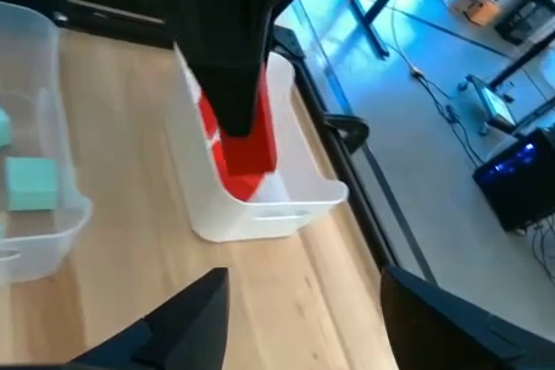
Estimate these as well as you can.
Question: Is the gap between the fingertips and the white bin @ (x=283, y=211) smaller than 0.3 m? True or false?
Answer: True.

